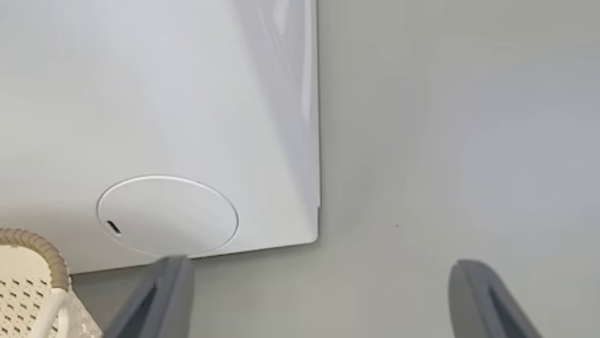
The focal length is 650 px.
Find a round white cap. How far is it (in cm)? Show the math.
Pixel: (168, 214)
Endpoints: (98, 216), (238, 216)
Size in the image = 238 − 98 = 140 px
Actual size ≈ 10.4 cm
Depth = focal length × actual size ÷ size in the image = 650 × 10.4 ÷ 140 = 48.3 cm
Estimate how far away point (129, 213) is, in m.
0.483
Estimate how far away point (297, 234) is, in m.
0.508
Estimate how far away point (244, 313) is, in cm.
50.8
